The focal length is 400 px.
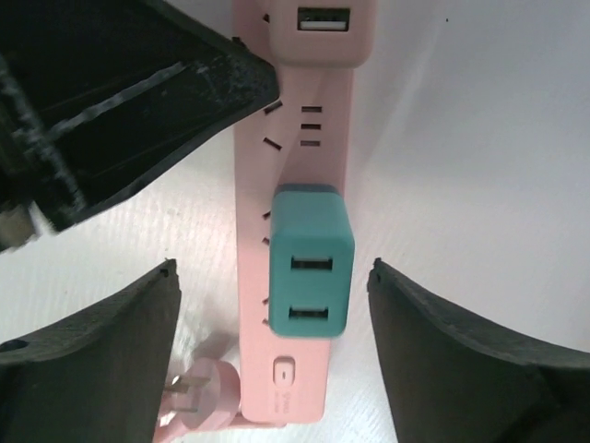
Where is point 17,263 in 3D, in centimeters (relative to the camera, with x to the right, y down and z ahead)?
(-14.8, 2.2, 20.3)

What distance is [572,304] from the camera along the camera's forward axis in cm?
21.8

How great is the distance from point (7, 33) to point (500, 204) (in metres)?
0.199

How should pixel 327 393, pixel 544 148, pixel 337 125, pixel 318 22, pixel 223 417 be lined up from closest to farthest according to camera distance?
pixel 318 22, pixel 337 125, pixel 544 148, pixel 223 417, pixel 327 393

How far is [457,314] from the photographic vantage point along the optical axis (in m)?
0.096

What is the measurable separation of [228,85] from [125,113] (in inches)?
1.30

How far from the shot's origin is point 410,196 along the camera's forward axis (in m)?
0.191

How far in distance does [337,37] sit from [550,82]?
0.124 metres

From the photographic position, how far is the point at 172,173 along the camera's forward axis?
18.4 centimetres

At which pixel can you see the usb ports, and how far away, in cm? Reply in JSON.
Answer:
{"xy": [311, 263], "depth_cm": 12.4}

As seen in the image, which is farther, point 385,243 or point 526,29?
point 385,243

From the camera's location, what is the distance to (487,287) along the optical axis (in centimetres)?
21.3

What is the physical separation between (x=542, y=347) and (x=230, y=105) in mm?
105

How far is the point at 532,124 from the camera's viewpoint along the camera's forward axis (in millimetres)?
179

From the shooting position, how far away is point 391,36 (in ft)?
0.535

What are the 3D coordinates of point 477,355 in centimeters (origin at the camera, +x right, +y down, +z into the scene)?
(3.2, 2.3, 7.0)

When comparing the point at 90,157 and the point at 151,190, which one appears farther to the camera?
the point at 151,190

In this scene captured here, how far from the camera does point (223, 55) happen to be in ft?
0.390
